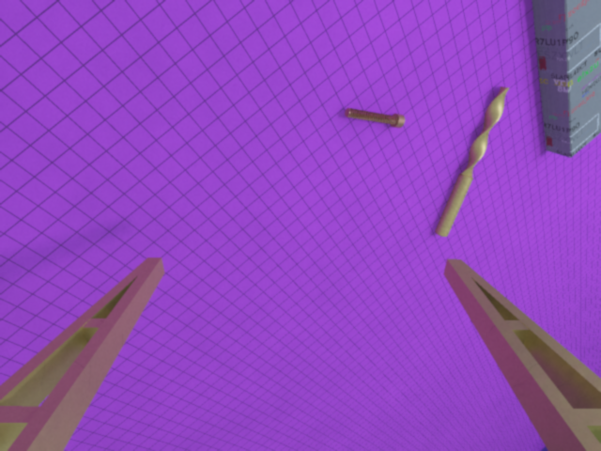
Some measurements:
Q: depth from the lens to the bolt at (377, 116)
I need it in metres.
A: It's roughly 0.228 metres from the lens.
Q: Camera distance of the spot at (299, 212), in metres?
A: Somewhere near 0.247 metres.
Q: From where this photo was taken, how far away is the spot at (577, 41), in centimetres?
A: Close to 24.6 centimetres.
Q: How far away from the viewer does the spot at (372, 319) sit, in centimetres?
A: 34.4 centimetres or so.
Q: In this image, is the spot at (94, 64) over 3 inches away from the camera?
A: Yes.
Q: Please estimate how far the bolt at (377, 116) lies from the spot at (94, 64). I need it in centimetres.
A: It's about 16.0 centimetres.
